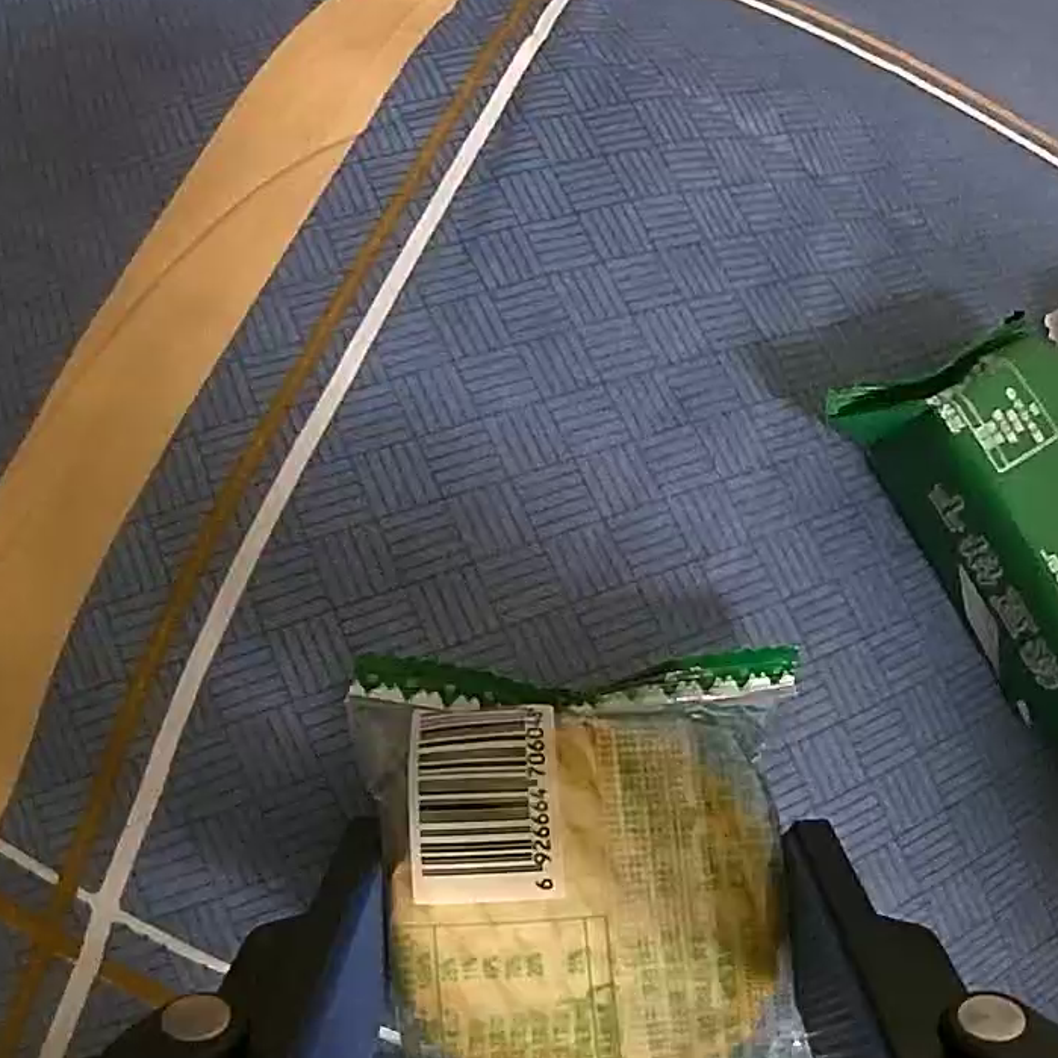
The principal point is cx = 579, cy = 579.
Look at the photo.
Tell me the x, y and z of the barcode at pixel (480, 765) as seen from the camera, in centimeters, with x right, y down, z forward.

(-1.2, 1.9, 10.7)

